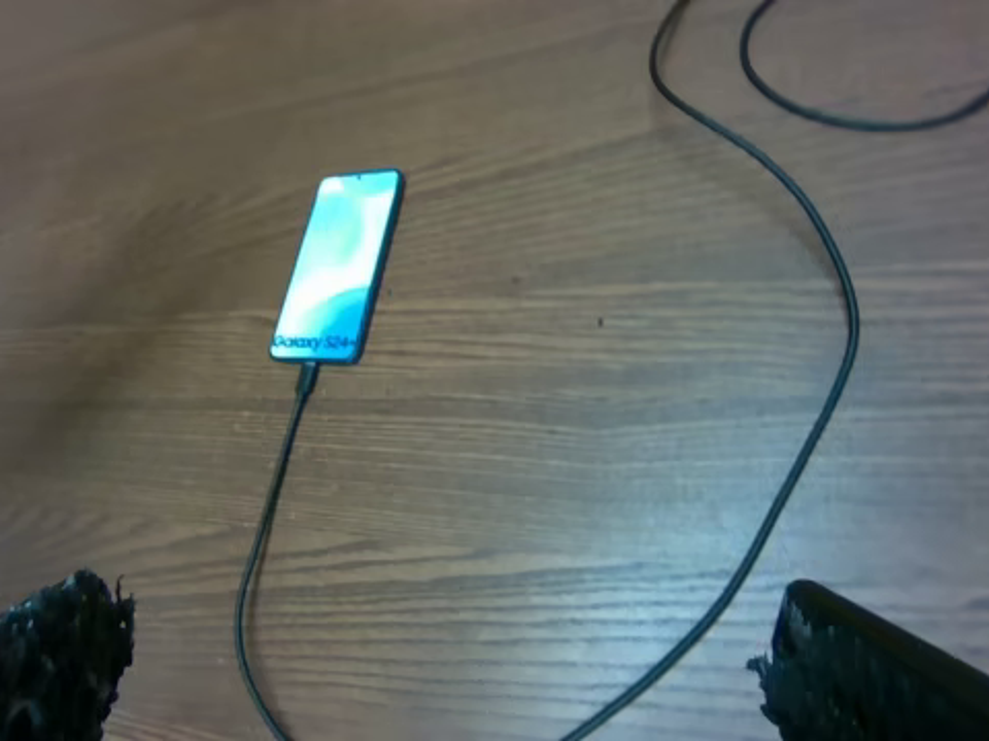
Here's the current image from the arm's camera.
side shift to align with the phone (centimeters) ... left 9.5
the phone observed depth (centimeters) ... 47.7
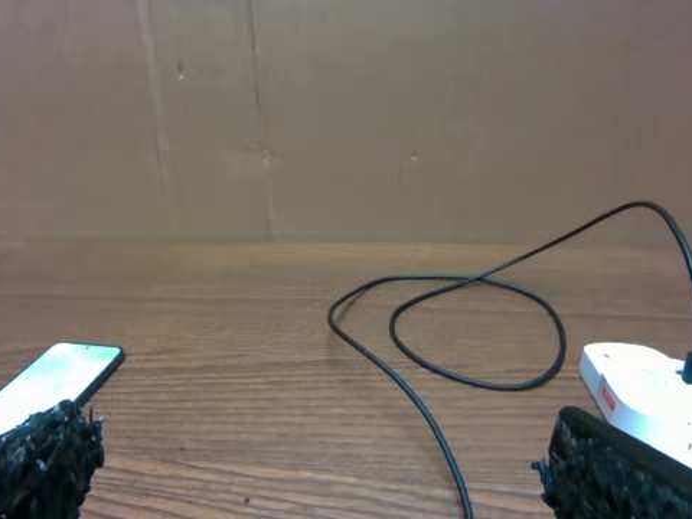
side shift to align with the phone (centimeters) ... left 22.3
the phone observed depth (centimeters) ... 39.4
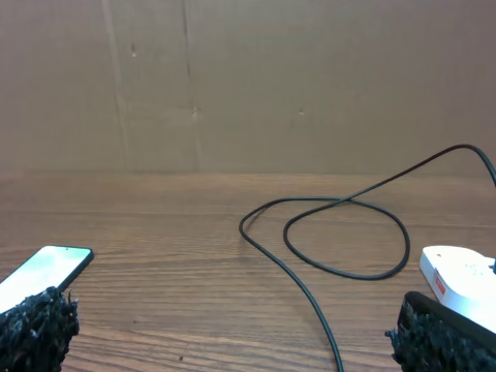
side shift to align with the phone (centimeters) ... left 22.3
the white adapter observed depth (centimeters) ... 26.7
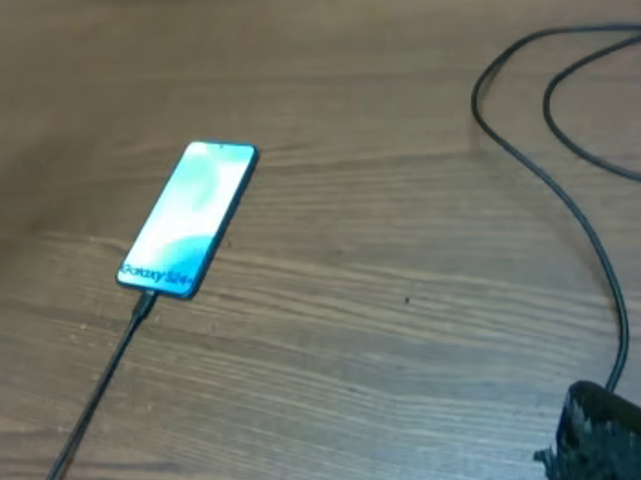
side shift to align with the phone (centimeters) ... left 8.7
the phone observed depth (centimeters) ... 49.0
